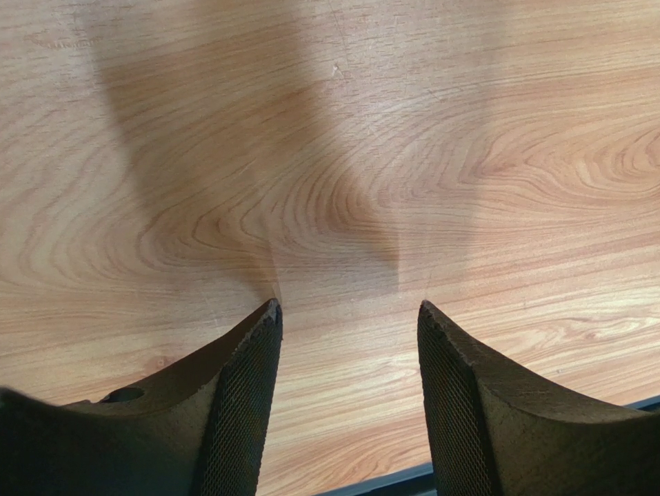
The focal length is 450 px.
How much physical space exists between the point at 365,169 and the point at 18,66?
8.6 cm

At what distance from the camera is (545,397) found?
0.072 metres

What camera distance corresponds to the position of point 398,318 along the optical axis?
6.71 inches

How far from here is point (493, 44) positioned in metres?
0.119

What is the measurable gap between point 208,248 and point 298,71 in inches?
2.25

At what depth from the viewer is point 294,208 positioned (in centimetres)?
13.4

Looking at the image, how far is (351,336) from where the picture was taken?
0.170m

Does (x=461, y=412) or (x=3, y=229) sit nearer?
(x=461, y=412)

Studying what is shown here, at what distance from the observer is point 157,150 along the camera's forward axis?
0.116 m

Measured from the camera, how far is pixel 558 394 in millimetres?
75

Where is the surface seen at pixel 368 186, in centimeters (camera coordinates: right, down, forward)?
(1.2, -1.8, 13.5)

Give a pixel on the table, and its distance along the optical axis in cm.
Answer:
[525,155], 14.1 cm

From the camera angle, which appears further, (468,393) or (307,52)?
(307,52)

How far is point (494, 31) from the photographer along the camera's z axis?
0.117 m

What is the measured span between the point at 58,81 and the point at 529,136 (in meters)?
0.128

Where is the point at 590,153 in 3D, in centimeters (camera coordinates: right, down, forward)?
(8.8, -3.2, 14.6)

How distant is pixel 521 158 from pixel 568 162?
1.9 centimetres
